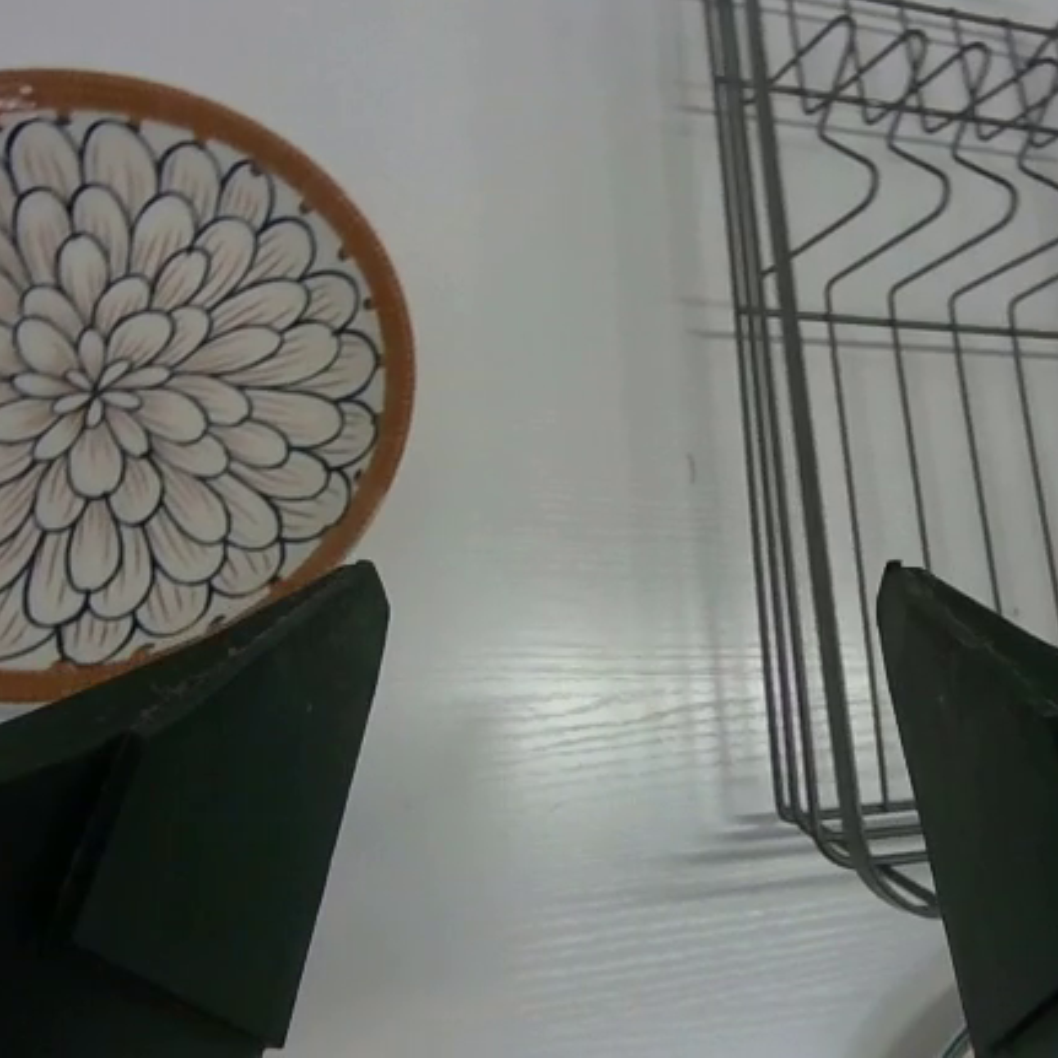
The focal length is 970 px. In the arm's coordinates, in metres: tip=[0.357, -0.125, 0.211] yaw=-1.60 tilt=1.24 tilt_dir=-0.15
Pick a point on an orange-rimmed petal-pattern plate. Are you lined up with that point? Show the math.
Orange-rimmed petal-pattern plate: pixel (99, 384)
Spot straight below the gripper: (463, 717)
Gap right in the picture ≈ -0.127 m
Gap up in the picture ≈ 0.103 m
Picture right, in the arm's axes = (cos(yaw), sin(yaw)) = (cos(-1.60), sin(-1.60)) = (-0.029, -1.000)
Picture up, in the arm's axes = (-sin(yaw), cos(yaw)) = (1.000, -0.029)
Move = gap right × picture right + gap up × picture up = -0.127 × (-0.029, -1.000) + 0.103 × (1.000, -0.029) = (0.107, 0.124) m
Goal = tip + move = (0.357, -0.125) + (0.107, 0.124) = (0.464, -0.001) m
Length of the move = √(0.107² + 0.124²) = 0.164 m
Lined up (within 0.02 m)? 0.164 ≥ 0.02, so no
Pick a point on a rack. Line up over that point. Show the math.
Rack: pixel (956, 327)
Spot straight below the gripper: (463, 717)
Gap right in the picture ≈ 0.207 m
Gap up in the picture ≈ 0.174 m
Picture right, in the arm's axes = (cos(yaw), sin(yaw)) = (cos(-1.60), sin(-1.60)) = (-0.029, -1.000)
Picture up, in the arm's axes = (-sin(yaw), cos(yaw)) = (1.000, -0.029)
Move = gap right × picture right + gap up × picture up = 0.207 × (-0.029, -1.000) + 0.174 × (1.000, -0.029) = (0.168, -0.212) m
Goal = tip + move = (0.357, -0.125) + (0.168, -0.212) = (0.525, -0.337) m
Length of the move = √(0.168² + (-0.212)²) = 0.270 m
Lined up before the move (within 0.02 m)? 0.270 ≥ 0.02, so no
